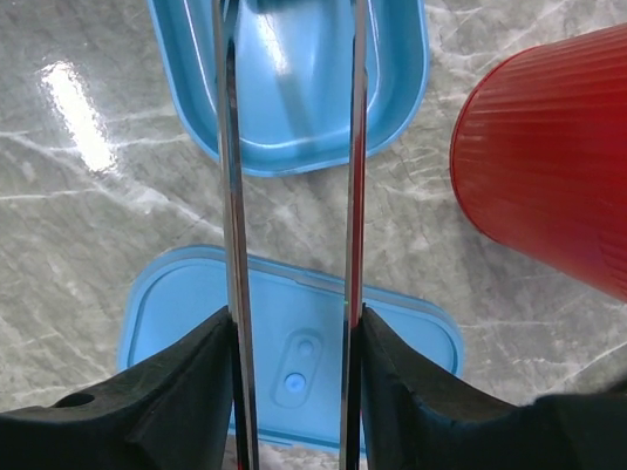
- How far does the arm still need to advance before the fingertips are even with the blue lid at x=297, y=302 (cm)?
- 5.6 centimetres
